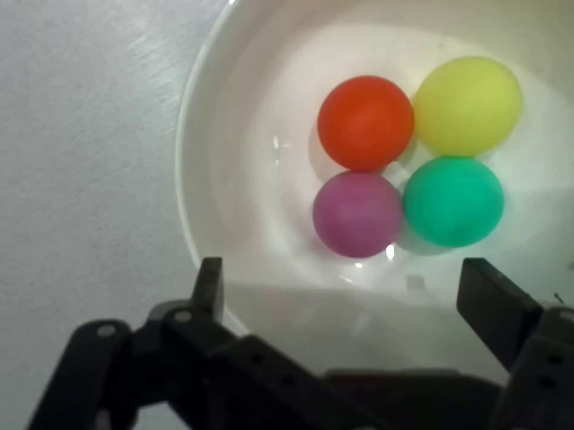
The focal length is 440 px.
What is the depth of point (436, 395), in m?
0.090
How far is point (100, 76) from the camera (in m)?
0.230
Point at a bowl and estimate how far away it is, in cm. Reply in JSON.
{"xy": [253, 132], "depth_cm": 18.9}
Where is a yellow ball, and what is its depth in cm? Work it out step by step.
Position in the image: (468, 103)
Edge pixels: (467, 56), (467, 156)
Apparent size = 156 - 56 = 100 px
True size ~ 4.0 cm
Distance = focal length * true size / apparent size = 440 * 4.0 / 100 = 17.6 cm
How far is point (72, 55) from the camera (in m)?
0.229
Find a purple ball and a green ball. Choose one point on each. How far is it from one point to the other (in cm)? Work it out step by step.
Purple ball: at (359, 213), depth ~ 18.0 cm
Green ball: at (454, 202), depth ~ 17.7 cm
Difference in the image plane ~ 3.8 cm
Depth difference = 18.0 - 17.7 = 0.3 cm
Total distance = sqrt(difference in the image plane**2 + depth difference**2) = sqrt(3.8**2 + 0.3**2) = 3.8 cm
